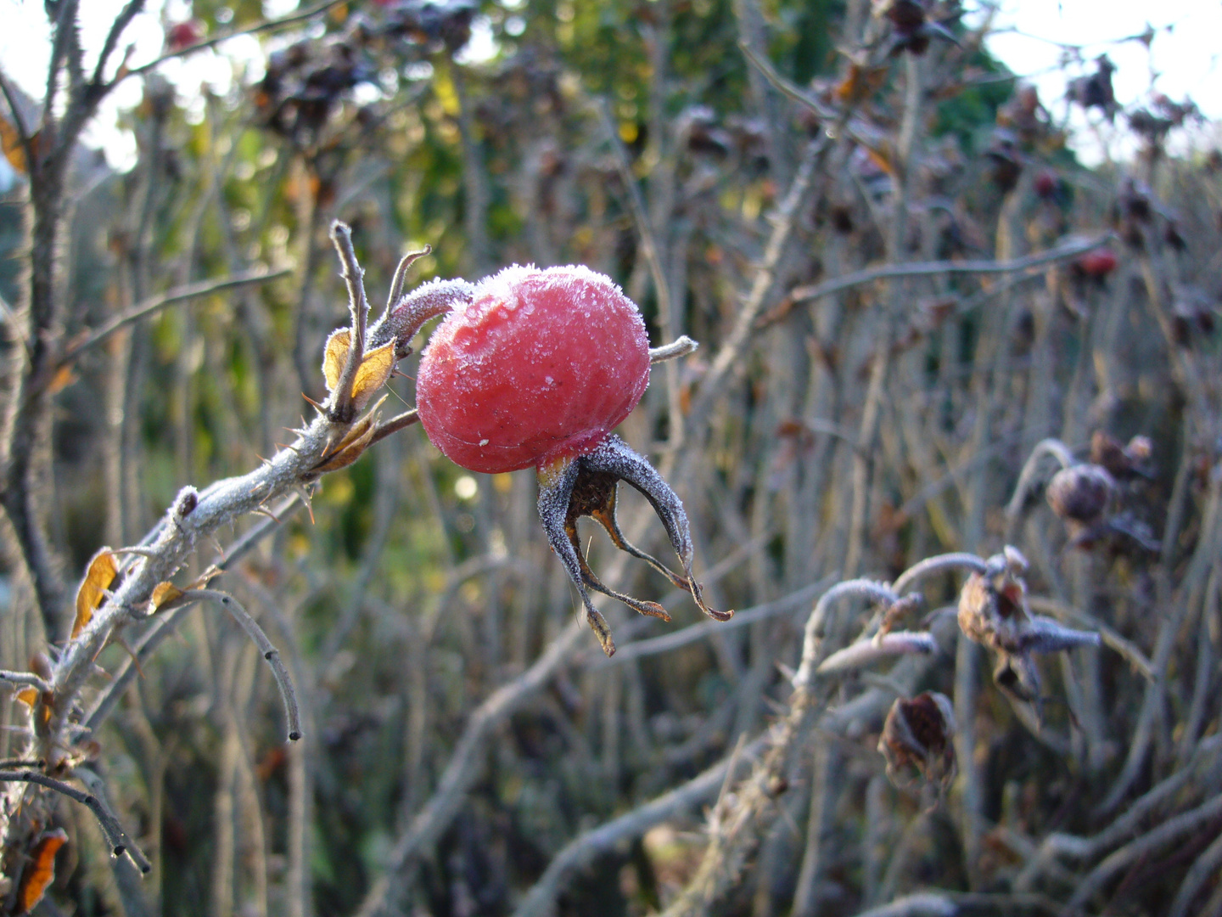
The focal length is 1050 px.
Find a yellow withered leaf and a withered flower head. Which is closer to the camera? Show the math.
Yellow withered leaf: pixel (93, 587), depth ~ 13.7 cm
Withered flower head: pixel (1012, 625), depth ~ 16.0 cm
Comparison: 13.7 < 16.0
Closer to the camera: yellow withered leaf
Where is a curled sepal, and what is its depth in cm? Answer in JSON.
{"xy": [600, 505], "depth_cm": 13.4}
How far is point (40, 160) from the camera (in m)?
0.178
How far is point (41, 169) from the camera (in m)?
0.178
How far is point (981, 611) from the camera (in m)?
0.161
